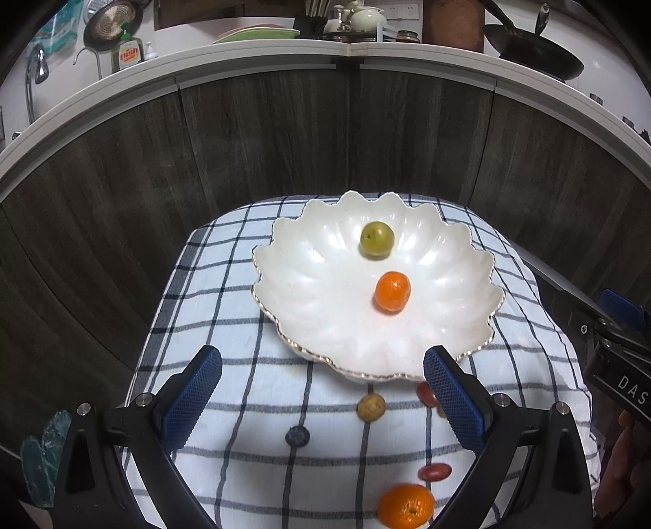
Prompt: Please report the distance between the lens and the spot at pixel [278, 342]. Tell me briefly.
Response: 26.9 centimetres or so.

Prompt: The spot at pixel [330, 165] is less than 36 centimetres from camera, true? Return a boolean.
Response: False

Prompt: What's the distance to the spot at pixel [393, 239] from the camera position? Tell me briefly.
Response: 32.9 centimetres or so.

Prompt: Please identify which of the spot at pixel [261, 181] and the spot at pixel [131, 148] is nearest the camera. Answer in a sentence.
Response: The spot at pixel [131, 148] is nearer.

Prompt: please estimate depth for the spot at pixel [475, 127]
Tell me briefly.
Response: 37.9 centimetres, roughly.

Prompt: The spot at pixel [475, 127] is how far from the spot at pixel [311, 364]? Tell me briefly.
Response: Roughly 53.8 centimetres.

